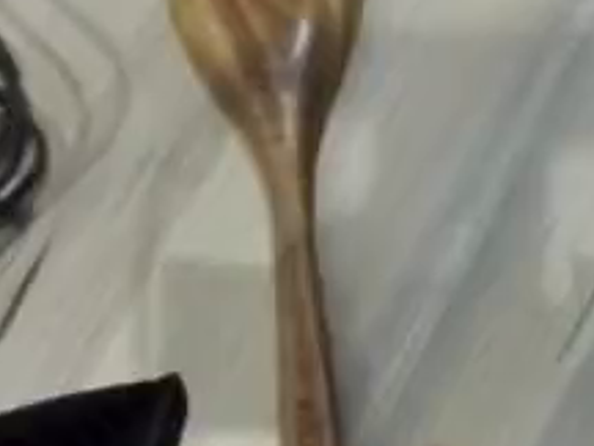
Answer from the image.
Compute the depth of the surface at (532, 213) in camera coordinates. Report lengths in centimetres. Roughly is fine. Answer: 35 centimetres
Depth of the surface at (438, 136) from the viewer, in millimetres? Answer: 353 millimetres
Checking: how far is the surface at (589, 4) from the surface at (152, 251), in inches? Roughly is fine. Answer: 7 inches
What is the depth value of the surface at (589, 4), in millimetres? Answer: 358 millimetres
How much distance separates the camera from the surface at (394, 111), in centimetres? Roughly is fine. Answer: 36 centimetres
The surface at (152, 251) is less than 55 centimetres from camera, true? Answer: Yep
